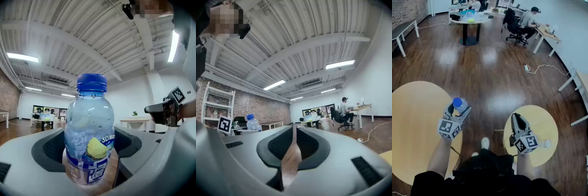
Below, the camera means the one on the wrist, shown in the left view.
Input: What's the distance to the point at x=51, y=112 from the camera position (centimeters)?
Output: 328 cm.
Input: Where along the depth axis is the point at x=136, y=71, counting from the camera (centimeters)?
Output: 251 cm.
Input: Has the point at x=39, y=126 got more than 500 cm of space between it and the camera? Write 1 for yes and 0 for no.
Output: 0
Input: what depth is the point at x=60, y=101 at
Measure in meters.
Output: 4.20 m.
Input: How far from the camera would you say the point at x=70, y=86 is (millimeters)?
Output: 3993 mm.
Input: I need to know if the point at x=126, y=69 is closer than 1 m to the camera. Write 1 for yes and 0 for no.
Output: 0
